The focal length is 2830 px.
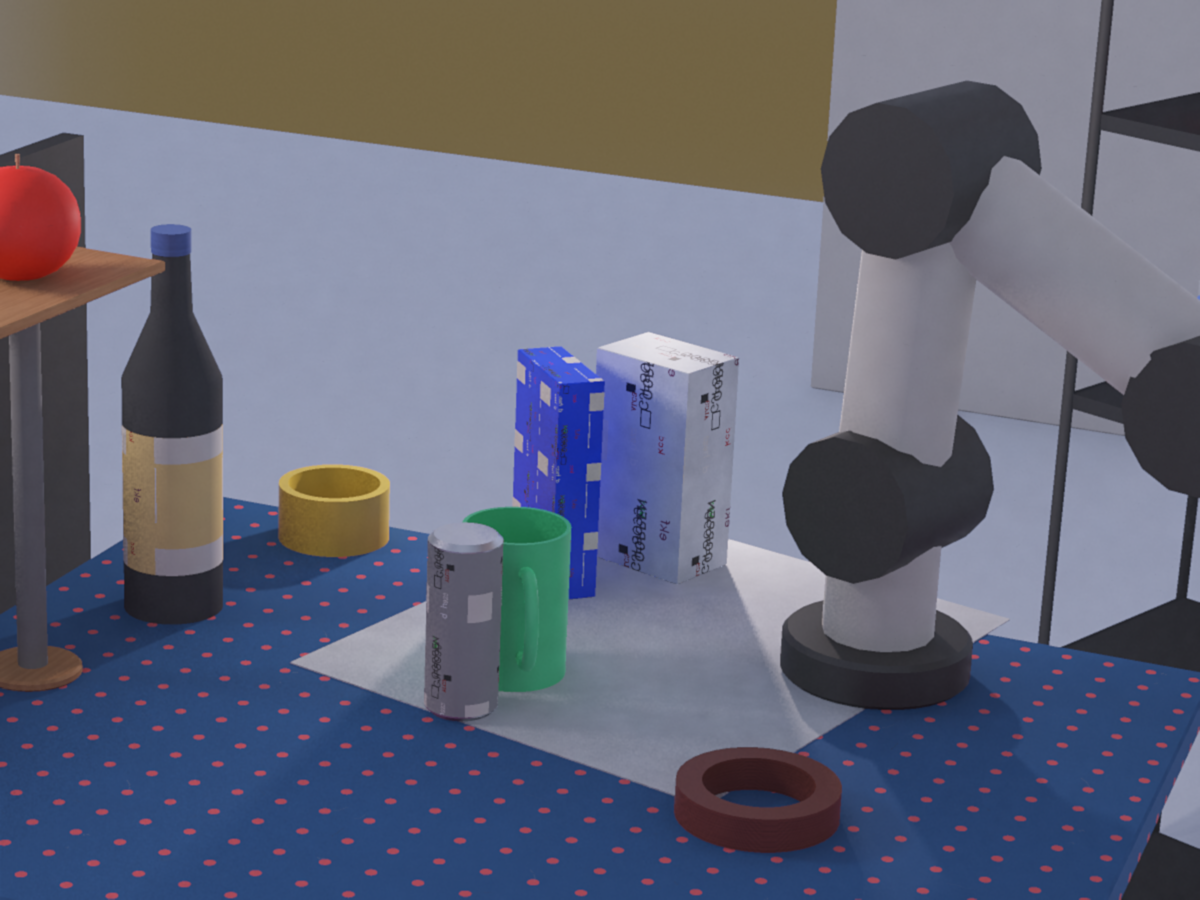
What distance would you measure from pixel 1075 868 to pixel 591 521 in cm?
54.3

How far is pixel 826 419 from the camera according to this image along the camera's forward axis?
5180 mm

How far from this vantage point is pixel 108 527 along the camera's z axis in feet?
14.764

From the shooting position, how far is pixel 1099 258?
1.943 metres

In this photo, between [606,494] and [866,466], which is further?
[606,494]

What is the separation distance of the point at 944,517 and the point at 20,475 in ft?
2.167

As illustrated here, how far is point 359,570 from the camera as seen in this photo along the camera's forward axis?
228.1 centimetres

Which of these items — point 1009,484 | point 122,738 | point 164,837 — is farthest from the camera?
point 1009,484

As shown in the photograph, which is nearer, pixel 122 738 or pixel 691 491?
pixel 122 738

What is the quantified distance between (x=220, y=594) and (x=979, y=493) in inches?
23.11

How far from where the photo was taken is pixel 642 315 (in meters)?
5.779

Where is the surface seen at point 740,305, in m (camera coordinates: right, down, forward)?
(0.292, -0.301, 5.881)

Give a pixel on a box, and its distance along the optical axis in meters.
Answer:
(666,456), 2.253 meters

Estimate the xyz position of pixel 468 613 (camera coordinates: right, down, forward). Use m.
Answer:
(-0.092, 0.114, 1.979)

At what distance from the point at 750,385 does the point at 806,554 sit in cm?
330.4

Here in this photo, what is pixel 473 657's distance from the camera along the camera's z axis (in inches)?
78.38

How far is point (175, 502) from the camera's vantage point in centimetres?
212.6

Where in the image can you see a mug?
(531, 595)

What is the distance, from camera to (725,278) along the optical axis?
607.7 centimetres
